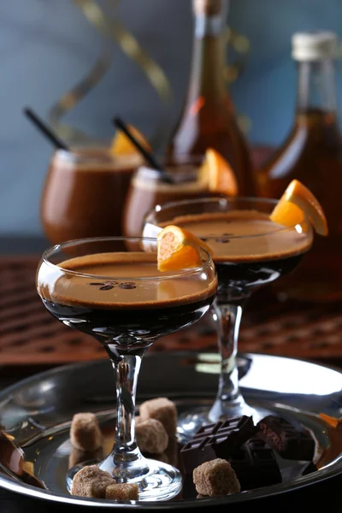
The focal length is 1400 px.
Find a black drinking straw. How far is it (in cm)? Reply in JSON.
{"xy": [141, 149], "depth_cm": 101.3}
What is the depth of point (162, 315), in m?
0.728
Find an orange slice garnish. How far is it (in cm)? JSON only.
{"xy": [299, 209], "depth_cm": 84.3}
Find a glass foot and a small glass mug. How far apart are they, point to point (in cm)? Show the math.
Glass foot: at (147, 483), depth ≈ 76.2 cm
Small glass mug: at (85, 193), depth ≈ 111.0 cm
Offset across the image ≈ 18.2 cm
Depth offset = 111.0 - 76.2 = 34.8 cm
Distance = sqrt(offset across the image^2 + depth offset^2) = sqrt(18.2^2 + 34.8^2) = 39.3 cm
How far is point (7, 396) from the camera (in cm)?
84.9
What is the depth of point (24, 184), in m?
1.505
